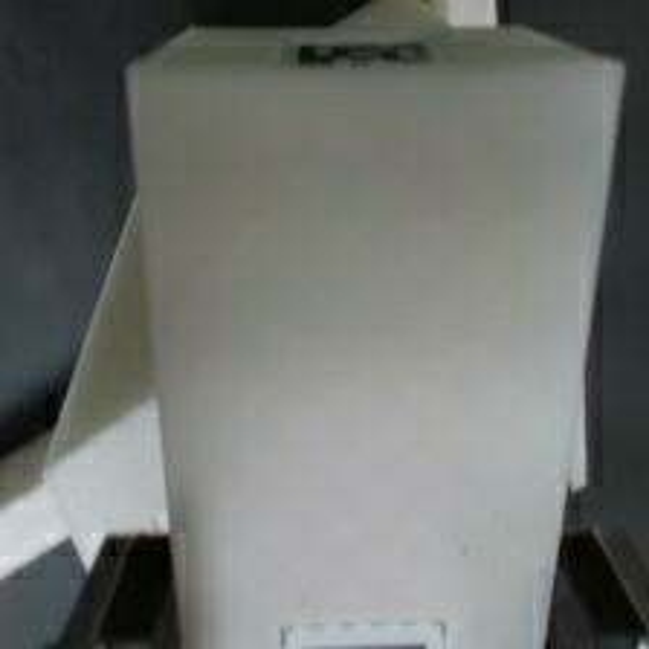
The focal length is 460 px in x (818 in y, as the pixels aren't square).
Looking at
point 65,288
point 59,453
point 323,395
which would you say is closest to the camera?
point 323,395

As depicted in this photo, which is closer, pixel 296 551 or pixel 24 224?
pixel 296 551

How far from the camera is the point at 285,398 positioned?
0.06m

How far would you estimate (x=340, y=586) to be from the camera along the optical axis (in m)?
0.07

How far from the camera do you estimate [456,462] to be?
0.07m

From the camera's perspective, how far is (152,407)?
0.312 feet

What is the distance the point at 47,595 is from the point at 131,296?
203mm

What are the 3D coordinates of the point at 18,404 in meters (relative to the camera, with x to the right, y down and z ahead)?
(-0.161, 0.025, 0.239)

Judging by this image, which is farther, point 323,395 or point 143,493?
point 143,493

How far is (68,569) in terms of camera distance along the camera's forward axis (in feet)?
0.86

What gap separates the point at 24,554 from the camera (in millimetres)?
224

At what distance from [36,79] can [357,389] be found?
8.02 inches

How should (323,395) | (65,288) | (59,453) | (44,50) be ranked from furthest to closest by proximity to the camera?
(65,288) > (44,50) > (59,453) > (323,395)

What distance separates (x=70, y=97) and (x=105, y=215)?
0.03m

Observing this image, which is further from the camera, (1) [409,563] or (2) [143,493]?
(2) [143,493]

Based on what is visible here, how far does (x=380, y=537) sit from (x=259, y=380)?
0.074ft

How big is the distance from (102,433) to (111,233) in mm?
144

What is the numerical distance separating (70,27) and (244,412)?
18.6 centimetres

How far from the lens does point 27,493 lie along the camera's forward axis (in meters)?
0.22

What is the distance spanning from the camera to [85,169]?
215mm

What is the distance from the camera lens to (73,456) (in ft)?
0.31

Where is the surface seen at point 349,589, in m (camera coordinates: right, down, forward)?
(0.003, 0.023, 0.070)

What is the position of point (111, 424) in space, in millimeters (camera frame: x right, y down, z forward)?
(-45, 12, 95)
